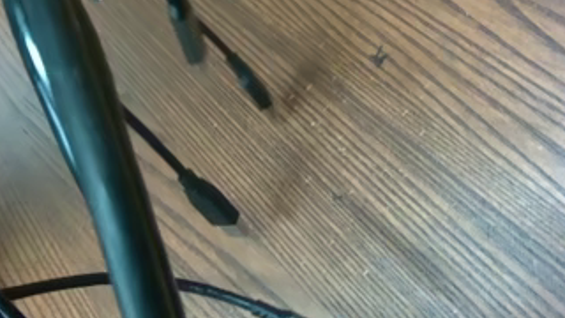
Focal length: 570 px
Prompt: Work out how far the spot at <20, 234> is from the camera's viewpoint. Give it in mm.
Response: about 412 mm

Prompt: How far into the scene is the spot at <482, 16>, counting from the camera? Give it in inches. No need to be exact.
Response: about 11 in

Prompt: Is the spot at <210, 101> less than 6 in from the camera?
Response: no

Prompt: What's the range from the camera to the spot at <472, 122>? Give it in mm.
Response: about 262 mm

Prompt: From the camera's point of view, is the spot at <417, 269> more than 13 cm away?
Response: yes

